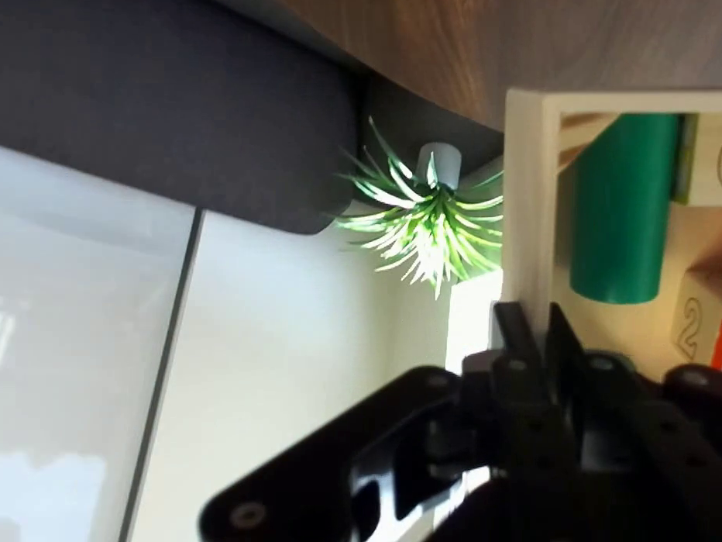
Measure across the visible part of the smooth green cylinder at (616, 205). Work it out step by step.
Actual span ~ 2.9 cm
Edges: (575, 200), (667, 212)
Span in the image = sqrt((667 - 575)**2 + (212 - 200)**2) = 93 px
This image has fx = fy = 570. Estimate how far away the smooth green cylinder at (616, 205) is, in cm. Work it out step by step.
Depth = focal length * actual span / span in the image = 570 * 2.9 / 93 = 17.8 cm
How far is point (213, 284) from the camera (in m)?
1.262
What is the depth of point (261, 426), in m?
1.325
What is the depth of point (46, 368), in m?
1.117
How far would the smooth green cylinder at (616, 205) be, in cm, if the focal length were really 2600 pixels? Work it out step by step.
Depth = focal length * actual span / span in the image = 2600 * 2.9 / 93 = 81.1 cm
